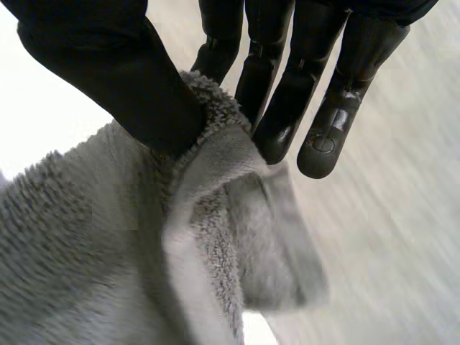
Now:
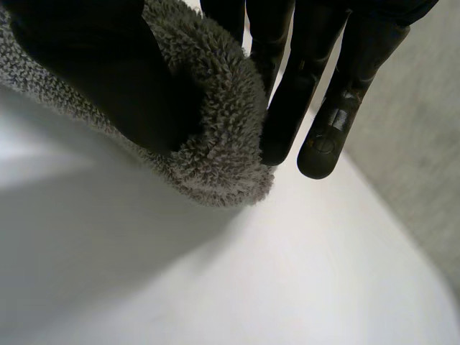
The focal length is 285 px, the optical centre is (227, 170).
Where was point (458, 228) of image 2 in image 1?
[304, 308]
